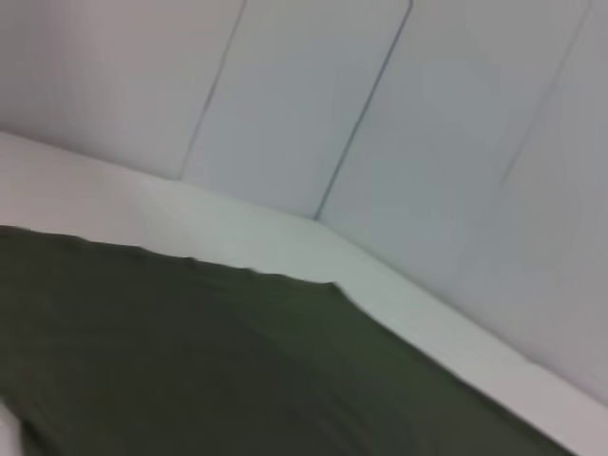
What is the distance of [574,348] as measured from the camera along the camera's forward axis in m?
0.919

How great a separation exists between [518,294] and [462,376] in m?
0.346

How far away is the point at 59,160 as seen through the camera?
2.862ft

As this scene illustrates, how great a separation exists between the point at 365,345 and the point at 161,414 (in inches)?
13.27

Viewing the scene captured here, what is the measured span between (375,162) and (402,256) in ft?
0.727

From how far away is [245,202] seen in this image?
3.911ft

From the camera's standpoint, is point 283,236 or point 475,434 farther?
point 283,236

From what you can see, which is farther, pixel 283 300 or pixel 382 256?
pixel 382 256

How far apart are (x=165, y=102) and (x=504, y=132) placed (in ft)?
2.006

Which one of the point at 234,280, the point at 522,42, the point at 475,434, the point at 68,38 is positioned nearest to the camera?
the point at 475,434

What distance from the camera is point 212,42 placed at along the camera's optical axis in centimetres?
101.7

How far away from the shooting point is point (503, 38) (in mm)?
1099

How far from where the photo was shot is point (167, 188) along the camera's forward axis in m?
1.004

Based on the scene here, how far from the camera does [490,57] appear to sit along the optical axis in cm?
111.1

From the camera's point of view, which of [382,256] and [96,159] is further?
[382,256]

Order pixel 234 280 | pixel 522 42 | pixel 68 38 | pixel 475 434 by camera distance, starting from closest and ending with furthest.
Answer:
pixel 475 434 → pixel 234 280 → pixel 68 38 → pixel 522 42

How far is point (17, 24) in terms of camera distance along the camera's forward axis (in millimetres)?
842

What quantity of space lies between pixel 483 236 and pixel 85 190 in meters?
0.684

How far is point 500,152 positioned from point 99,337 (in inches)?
33.49

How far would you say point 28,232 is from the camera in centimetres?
56.1

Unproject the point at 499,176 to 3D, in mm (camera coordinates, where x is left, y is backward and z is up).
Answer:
(-366, -1058, 100)

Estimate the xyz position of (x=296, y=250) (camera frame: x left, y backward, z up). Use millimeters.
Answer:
(1, -978, -32)

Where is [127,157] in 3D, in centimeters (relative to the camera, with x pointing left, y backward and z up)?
(29.5, -101.3, 12.9)
